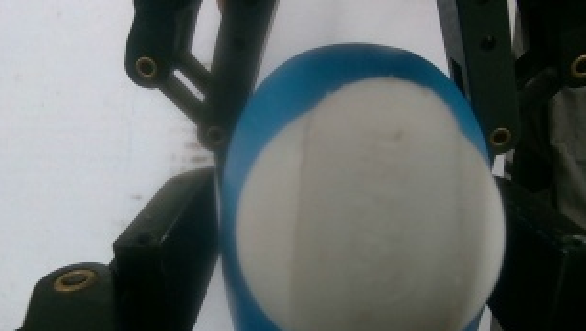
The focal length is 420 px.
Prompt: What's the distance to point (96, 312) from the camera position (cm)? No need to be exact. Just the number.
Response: 7

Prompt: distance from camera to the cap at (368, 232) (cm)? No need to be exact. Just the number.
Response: 5

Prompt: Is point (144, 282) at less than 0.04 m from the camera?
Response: no

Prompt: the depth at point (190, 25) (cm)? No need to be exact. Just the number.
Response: 9

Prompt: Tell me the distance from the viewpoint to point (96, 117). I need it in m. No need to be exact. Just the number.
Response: 0.36

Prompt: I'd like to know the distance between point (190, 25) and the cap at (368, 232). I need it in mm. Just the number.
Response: 60

